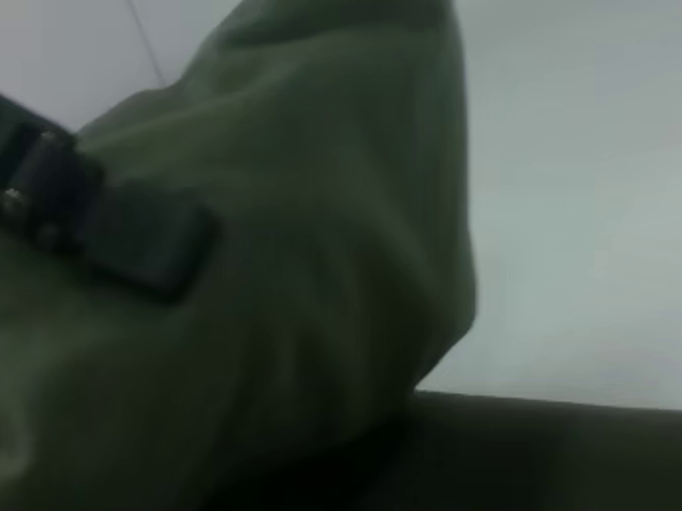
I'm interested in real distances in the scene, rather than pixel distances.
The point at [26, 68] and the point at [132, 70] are 10.8 cm apart.
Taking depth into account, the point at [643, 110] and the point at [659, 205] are 13.4 cm apart.
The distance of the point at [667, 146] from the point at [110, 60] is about 63.2 cm.
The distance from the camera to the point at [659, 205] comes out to 51.8 cm.
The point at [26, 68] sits 102.1 cm from the camera.
